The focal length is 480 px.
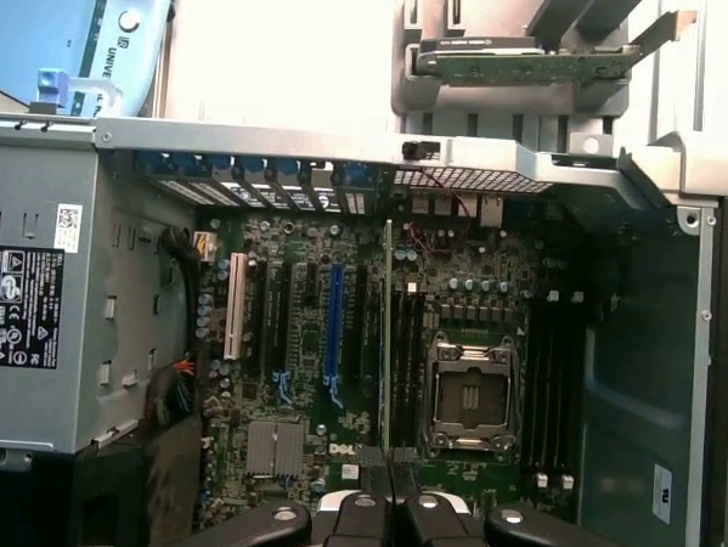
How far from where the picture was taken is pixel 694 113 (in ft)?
1.392

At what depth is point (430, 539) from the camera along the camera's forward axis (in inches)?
3.20

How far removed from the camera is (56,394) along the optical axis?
0.252m

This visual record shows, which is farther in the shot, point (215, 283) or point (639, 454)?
point (215, 283)

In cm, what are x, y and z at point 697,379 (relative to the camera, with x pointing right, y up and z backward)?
(17.5, -5.6, -24.8)

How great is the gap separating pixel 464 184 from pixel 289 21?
0.738 feet

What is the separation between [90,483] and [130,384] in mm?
67

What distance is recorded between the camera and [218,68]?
0.423m

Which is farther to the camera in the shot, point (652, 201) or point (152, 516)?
point (152, 516)

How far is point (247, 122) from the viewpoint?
0.420 meters

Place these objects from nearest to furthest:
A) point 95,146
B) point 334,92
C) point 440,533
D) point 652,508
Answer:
point 440,533
point 95,146
point 652,508
point 334,92

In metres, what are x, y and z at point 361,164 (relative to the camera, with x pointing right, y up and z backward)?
(-0.001, 0.063, -0.280)

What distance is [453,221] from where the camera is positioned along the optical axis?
39.7 cm

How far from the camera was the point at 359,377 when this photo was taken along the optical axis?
392mm

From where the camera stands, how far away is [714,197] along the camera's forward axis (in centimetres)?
25.1

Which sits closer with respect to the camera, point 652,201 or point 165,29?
point 652,201

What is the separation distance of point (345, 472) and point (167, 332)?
182 mm

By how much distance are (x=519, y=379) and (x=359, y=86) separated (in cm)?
28.6

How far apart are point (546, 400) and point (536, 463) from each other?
5.2cm

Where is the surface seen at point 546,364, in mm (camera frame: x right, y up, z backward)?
(151, -75, -393)

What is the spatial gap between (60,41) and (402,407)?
0.416 metres

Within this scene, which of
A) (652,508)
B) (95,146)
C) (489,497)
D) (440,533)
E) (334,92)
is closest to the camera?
(440,533)

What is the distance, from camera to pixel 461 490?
0.391 metres
